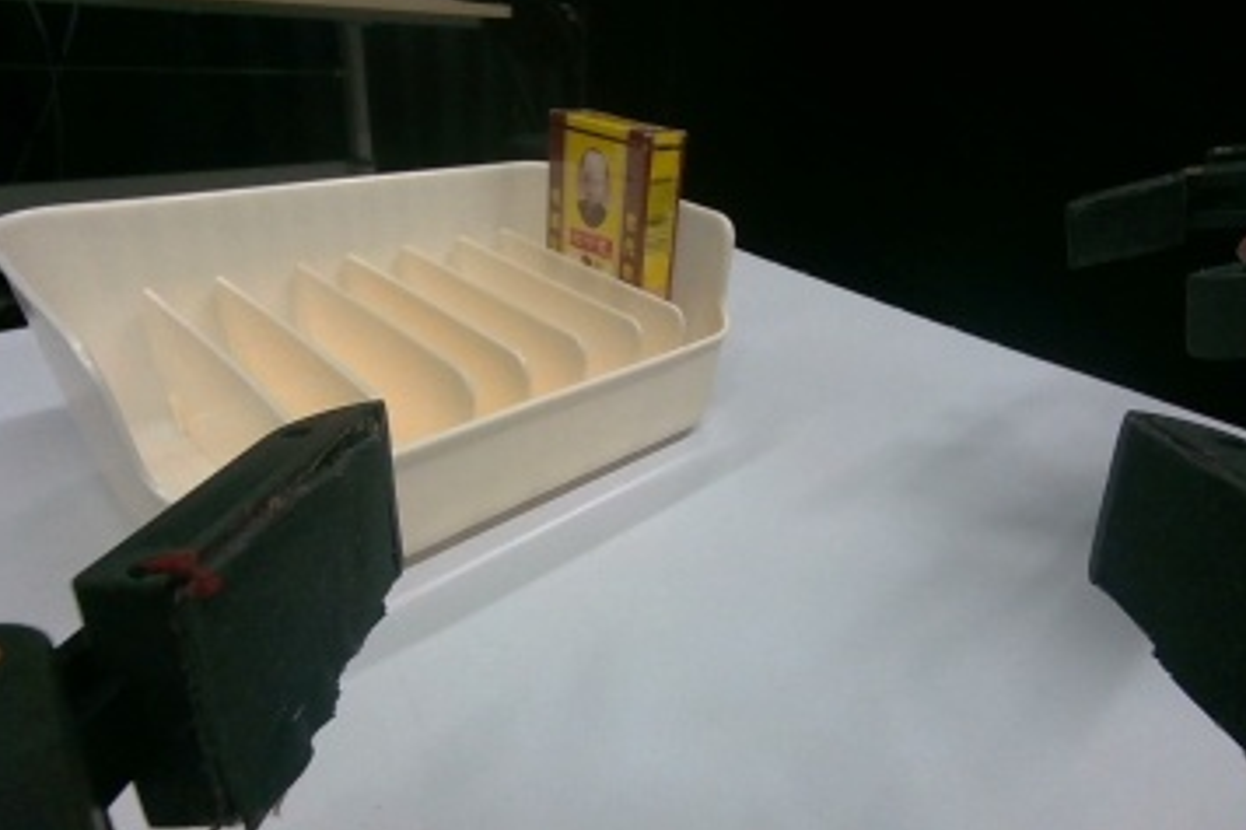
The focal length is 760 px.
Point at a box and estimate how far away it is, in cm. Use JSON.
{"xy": [617, 159], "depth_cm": 31.1}
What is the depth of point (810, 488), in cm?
31.9
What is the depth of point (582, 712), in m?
0.210
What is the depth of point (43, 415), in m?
0.307
